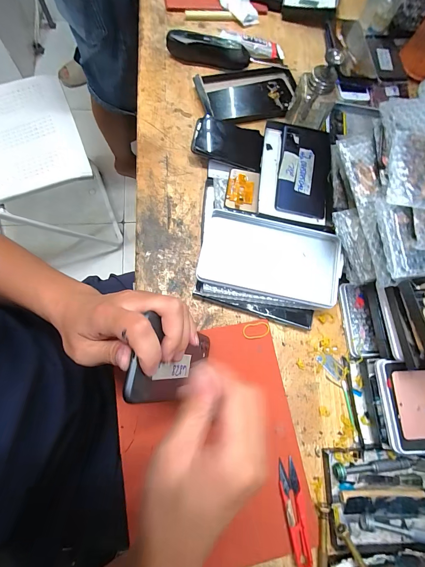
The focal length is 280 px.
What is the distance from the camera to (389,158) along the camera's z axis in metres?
0.29

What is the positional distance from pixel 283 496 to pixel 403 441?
0.15m

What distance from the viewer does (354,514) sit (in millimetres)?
322

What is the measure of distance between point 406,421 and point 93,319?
0.35 meters

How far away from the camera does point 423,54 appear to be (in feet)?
1.63

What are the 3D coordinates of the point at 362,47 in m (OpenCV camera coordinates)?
(0.294, -0.463, 0.554)

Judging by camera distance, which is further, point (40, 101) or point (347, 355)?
point (40, 101)

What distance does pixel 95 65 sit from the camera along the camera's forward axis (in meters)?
0.72

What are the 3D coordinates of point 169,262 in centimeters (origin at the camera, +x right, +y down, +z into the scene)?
(-6.0, -3.0, 39.8)

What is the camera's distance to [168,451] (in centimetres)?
18.9

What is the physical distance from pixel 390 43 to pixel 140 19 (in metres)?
0.46

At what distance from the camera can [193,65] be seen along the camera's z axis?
1.658 ft

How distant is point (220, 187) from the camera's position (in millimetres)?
414

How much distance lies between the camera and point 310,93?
0.41 m

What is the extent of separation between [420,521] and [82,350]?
0.42 m

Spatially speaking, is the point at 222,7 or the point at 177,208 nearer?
the point at 177,208

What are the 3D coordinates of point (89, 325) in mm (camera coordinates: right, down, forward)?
(-103, 35, 237)

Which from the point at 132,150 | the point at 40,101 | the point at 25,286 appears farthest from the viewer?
the point at 132,150

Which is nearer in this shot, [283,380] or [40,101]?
[283,380]

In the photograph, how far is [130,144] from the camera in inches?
45.35

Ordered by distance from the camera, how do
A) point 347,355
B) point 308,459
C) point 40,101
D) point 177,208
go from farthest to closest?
point 40,101, point 177,208, point 347,355, point 308,459

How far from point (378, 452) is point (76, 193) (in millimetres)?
1261

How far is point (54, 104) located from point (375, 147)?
0.82 meters
